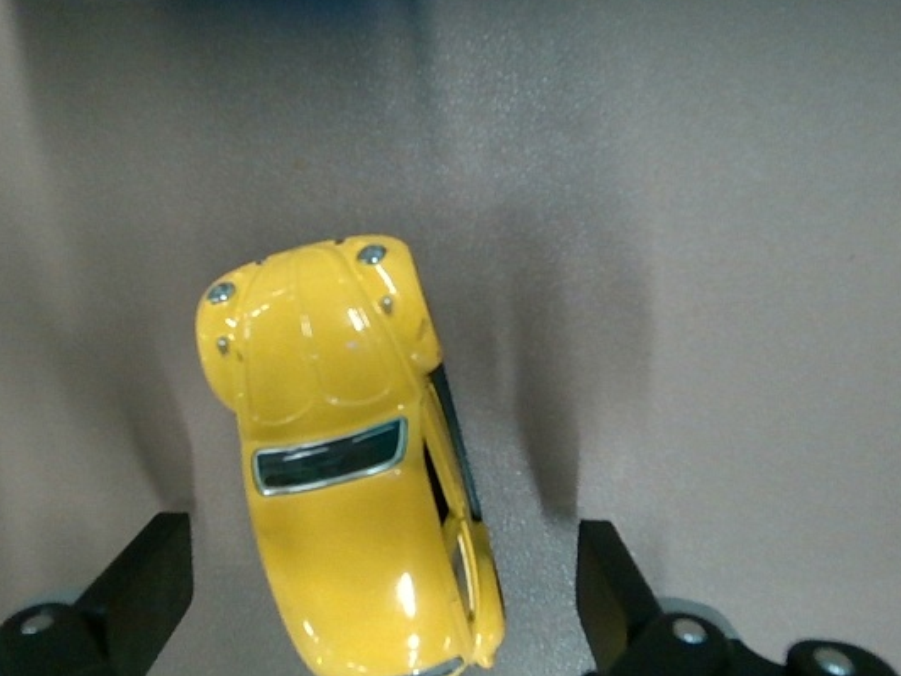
Q: Are my finger tips less than 10cm off from the yellow beetle car?
a: Yes
b: No
A: a
